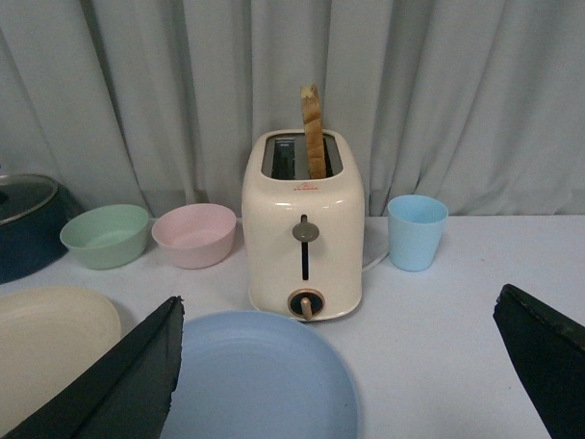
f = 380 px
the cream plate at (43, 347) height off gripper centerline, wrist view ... Down: 26.5 cm
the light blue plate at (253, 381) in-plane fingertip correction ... Left: 4.7 cm / down: 26.1 cm
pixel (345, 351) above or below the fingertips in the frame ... Below
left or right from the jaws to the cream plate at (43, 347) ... Left
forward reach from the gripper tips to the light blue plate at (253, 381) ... 16.5 cm
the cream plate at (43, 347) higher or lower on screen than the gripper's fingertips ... Lower
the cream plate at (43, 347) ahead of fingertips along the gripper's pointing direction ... 20.8 cm
